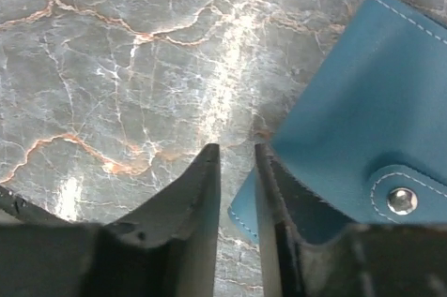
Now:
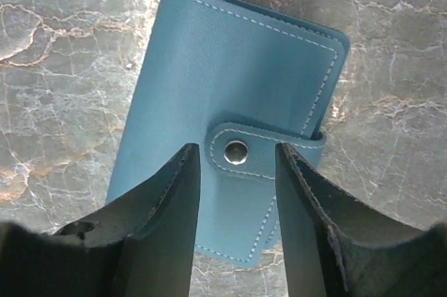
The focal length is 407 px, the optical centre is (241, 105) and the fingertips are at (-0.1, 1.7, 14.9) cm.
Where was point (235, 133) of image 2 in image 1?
[407, 179]
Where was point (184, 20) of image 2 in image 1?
[385, 38]
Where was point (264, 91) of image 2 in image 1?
out of view
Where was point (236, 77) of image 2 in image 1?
[427, 116]
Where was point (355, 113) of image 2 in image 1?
out of view
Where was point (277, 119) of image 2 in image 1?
out of view
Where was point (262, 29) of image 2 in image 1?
out of view
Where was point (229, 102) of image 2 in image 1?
[410, 144]
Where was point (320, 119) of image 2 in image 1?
out of view
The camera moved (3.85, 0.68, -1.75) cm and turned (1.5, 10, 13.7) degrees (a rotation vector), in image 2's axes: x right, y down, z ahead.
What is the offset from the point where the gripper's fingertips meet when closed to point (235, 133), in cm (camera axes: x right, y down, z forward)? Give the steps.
Same point in image 1: (407, 179)
Lens distortion: small
With the camera's turn undone = (407, 179) rotated by (-1.5, -10, -13.7) degrees = (343, 154)
Parallax in x = 343 − 235 = 108 px
Pixels from centre = 343 − 241 = 102 px
Depth = (focal length × move right − pixels from centre × move ahead) / parallax = (407 × 3.85 − 102 × (-1.75)) / 108 = (1566.95 − (-178.5)) / 108 = 1745.45 / 108 = 16.2 cm
Right of the camera = (x − centre x) × depth / focal length = (235 − 241) × 16.2 / 407 = -0.2 cm
Down from the camera = (y − centre y) × depth / focal length = (133 − 105) × 16.2 / 407 = 1.1 cm
Offset = (right, down, depth) − fingertips = (-0.2, 1.1, 16.2) − (-0.1, 1.7, 14.9) = (-0.1, -0.6, 1.3) cm
Would closing now pinch that exact spot? maybe
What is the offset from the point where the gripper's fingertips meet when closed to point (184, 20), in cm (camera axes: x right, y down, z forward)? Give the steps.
Same point in image 1: (385, 38)
Lens distortion: small
With the camera's turn undone = (385, 38) rotated by (-1.5, -10, -13.7) degrees = (292, 29)
Parallax in x = 292 − 184 = 108 px
Pixels from centre = 292 − 241 = 51 px
Depth = (focal length × move right − pixels from centre × move ahead) / parallax = (407 × 3.85 − 51 × (-1.75)) / 108 = (1566.95 − (-89.25)) / 108 = 1656.2 / 108 = 15.3 cm
Right of the camera = (x − centre x) × depth / focal length = (184 − 241) × 15.3 / 407 = -2.1 cm
Down from the camera = (y − centre y) × depth / focal length = (20 − 105) × 15.3 / 407 = -3.2 cm
Offset = (right, down, depth) − fingertips = (-2.1, -3.2, 15.3) − (-0.1, 1.7, 14.9) = (-2.0, -4.9, 0.4) cm
Would closing now pinch that exact spot? no
